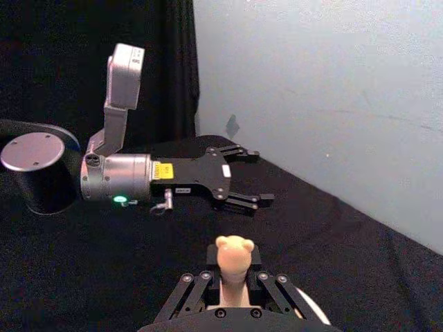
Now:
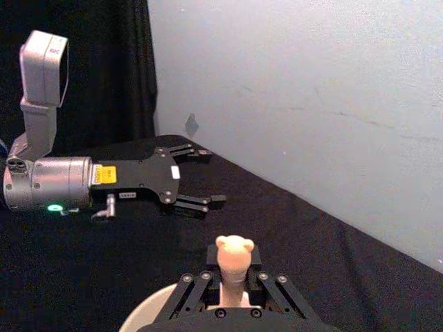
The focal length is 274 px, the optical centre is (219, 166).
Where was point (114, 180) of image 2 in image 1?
[171, 176]
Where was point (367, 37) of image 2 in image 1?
[423, 38]
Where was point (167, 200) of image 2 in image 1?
[220, 196]
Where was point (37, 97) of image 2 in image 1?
[119, 101]
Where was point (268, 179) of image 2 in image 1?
[310, 181]
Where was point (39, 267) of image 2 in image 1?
[101, 251]
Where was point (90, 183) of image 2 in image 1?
[151, 178]
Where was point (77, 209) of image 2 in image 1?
[135, 202]
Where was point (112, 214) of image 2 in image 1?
[170, 206]
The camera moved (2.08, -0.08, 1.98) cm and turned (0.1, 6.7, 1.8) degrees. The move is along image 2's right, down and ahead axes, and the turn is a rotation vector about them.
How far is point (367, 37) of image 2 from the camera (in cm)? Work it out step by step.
In image 1: (423, 38)
Lens distortion: small
Without the rotation = (423, 38) rotated by (-0.1, -6.7, -1.8) degrees = (373, 43)
Shift in x = 373 − 367 = 6 px, too small to triangulate
Depth ≈ 37.9 cm
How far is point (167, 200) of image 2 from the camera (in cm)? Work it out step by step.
In image 1: (220, 196)
Lens distortion: small
Without the rotation = (220, 196) rotated by (-0.1, -6.7, -1.8) degrees = (189, 197)
Shift in x = 189 − 167 = 22 px
Pixels from centre = 189 − 219 = -30 px
Depth = (focal length × move right − pixels from centre × move ahead) ÷ shift = (274 × 2.08 − (-30) × 1.98) ÷ 22 = (569.92 − (-59.4)) ÷ 22 = 629.32 ÷ 22 = 28.6 cm
